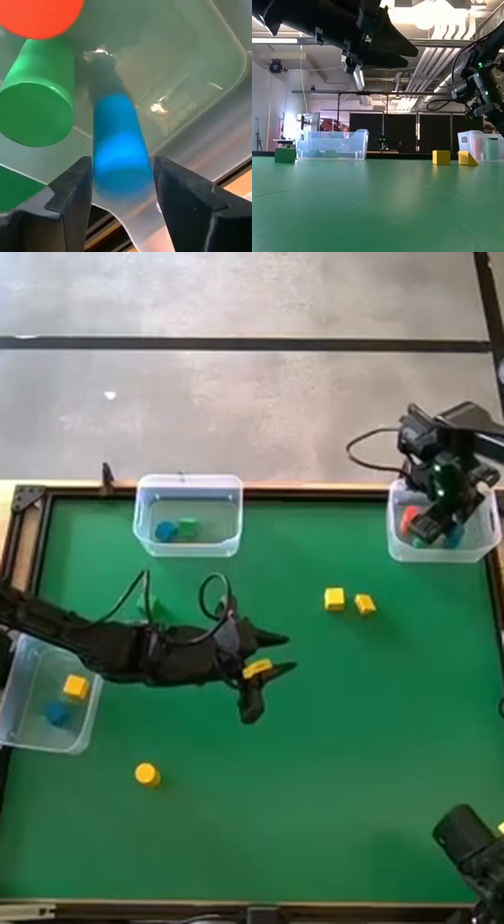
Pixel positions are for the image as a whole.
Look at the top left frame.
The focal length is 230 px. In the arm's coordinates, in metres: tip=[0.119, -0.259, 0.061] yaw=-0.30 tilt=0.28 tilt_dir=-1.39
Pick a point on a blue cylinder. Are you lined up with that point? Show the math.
Blue cylinder: pixel (117, 151)
Going straight down, the gripper lands at: (127, 166)
Offset right in the picture: about -0.006 m
Offset up in the picture: about 0.008 m
Picture right, in the arm's axes = (cos(yaw), sin(yaw)) = (cos(-0.30), sin(-0.30)) = (0.955, -0.296)
Picture up, in the arm's axes = (-sin(yaw), cos(yaw)) = (0.296, 0.955)
Move = offset right * picture right + offset up * picture up = -0.006 * (0.955, -0.296) + 0.008 * (0.296, 0.955) = (-0.003, 0.009) m
Goal = tip + move = (0.119, -0.259) + (-0.003, 0.009) = (0.116, -0.250) m
Distance to move = sqrt((-0.003)^2 + 0.009^2) = 0.009 m
Lined up (within 0.02 m)? 0.009 < 0.02, so yes
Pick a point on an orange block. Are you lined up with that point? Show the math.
Orange block: pixel (36, 16)
Going straight down, the gripper lands at: (127, 166)
Offset right in the picture: about -0.032 m
Offset up in the picture: about 0.066 m
Picture right, in the arm's axes = (cos(yaw), sin(yaw)) = (cos(-0.30), sin(-0.30)) = (0.955, -0.296)
Picture up, in the arm's axes = (-sin(yaw), cos(yaw)) = (0.296, 0.955)
Move = offset right * picture right + offset up * picture up = -0.032 * (0.955, -0.296) + 0.066 * (0.296, 0.955) = (-0.011, 0.073) m
Goal = tip + move = (0.119, -0.259) + (-0.011, 0.073) = (0.108, -0.186) m
Distance to move = sqrt((-0.011)^2 + 0.073^2) = 0.074 m
Lined up (within 0.02 m)? 0.074 >= 0.02, so no
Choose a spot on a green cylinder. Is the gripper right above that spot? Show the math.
Green cylinder: pixel (36, 94)
Going straight down, the gripper lands at: (127, 166)
Offset right in the picture: about -0.036 m
Offset up in the picture: about 0.039 m
Picture right, in the arm's axes = (cos(yaw), sin(yaw)) = (cos(-0.30), sin(-0.30)) = (0.955, -0.296)
Picture up, in the arm's axes = (-sin(yaw), cos(yaw)) = (0.296, 0.955)
Move = offset right * picture right + offset up * picture up = -0.036 * (0.955, -0.296) + 0.039 * (0.296, 0.955) = (-0.023, 0.048) m
Goal = tip + move = (0.119, -0.259) + (-0.023, 0.048) = (0.096, -0.211) m
Distance to move = sqrt((-0.023)^2 + 0.048^2) = 0.053 m
Lined up (within 0.02 m)? 0.053 >= 0.02, so no
